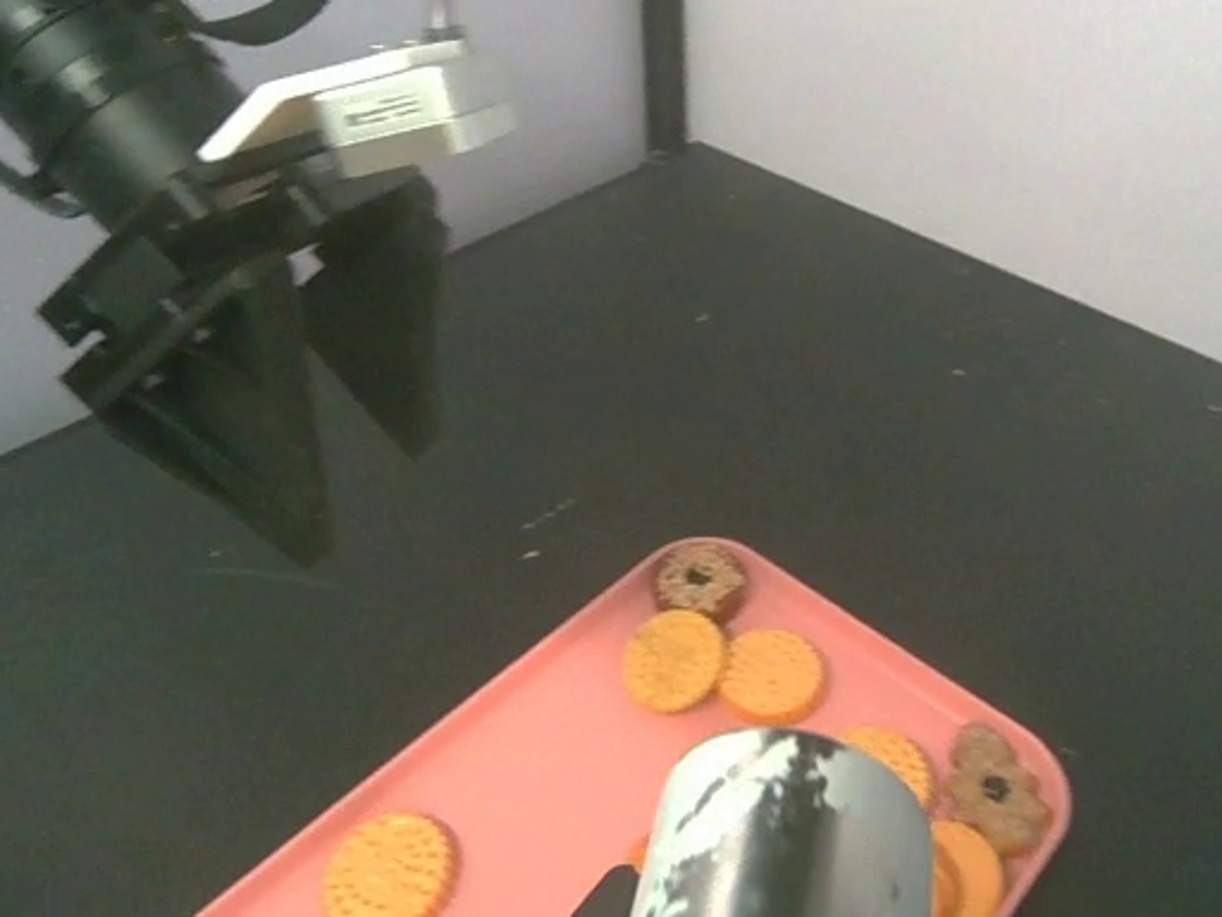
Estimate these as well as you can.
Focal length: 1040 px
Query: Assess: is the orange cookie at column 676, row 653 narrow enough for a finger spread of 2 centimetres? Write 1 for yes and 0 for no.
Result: 0
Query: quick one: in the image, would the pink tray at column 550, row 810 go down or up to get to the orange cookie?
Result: up
